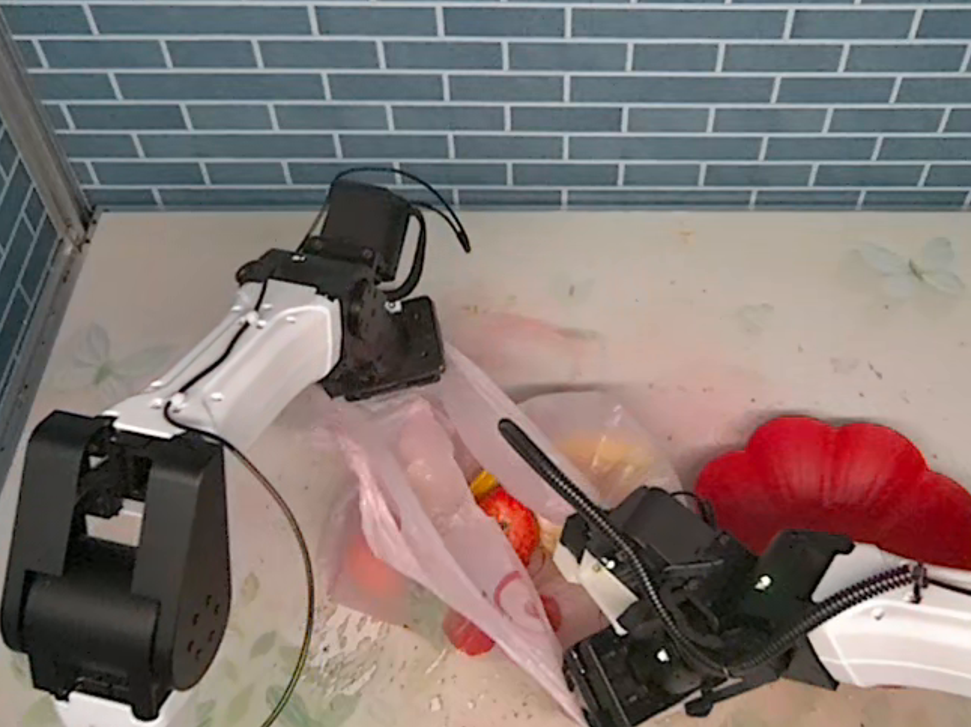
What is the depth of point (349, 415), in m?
0.907
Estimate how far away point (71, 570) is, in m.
0.542
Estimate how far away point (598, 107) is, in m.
1.162
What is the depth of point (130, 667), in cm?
52.9
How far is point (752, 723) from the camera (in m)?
0.876
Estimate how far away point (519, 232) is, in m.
1.230
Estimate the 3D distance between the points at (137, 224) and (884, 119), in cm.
82.3
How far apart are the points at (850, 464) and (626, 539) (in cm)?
40.5
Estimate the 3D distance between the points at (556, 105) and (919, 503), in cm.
53.6
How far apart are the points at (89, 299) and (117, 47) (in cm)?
26.5
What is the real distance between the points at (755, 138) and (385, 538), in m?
0.626
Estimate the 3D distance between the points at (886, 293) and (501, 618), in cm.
58.0
